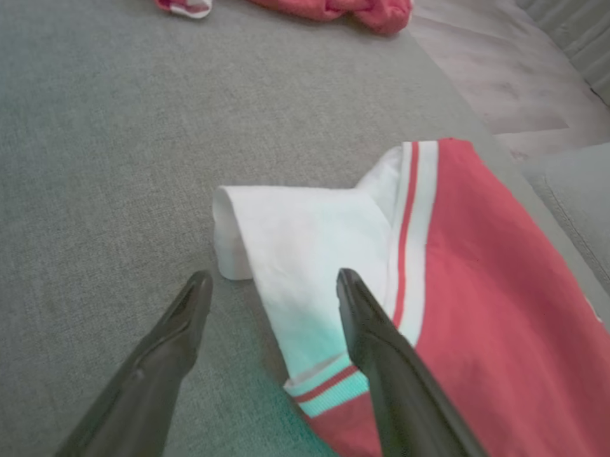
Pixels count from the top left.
**nearer the camera? the spot at pixel 14,370 or the spot at pixel 411,115
Answer in JSON.**
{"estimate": "spot at pixel 14,370"}

**nearer the camera? the spot at pixel 525,134 or the spot at pixel 187,36
Answer in JSON.**
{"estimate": "spot at pixel 187,36"}

**nearer the camera? the spot at pixel 88,179 or the spot at pixel 329,306
Answer in JSON.**
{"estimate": "spot at pixel 329,306"}

**How far is the spot at pixel 17,395 from me, looking through this camera, in centimetres? Answer in JSON.**
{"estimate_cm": 9}

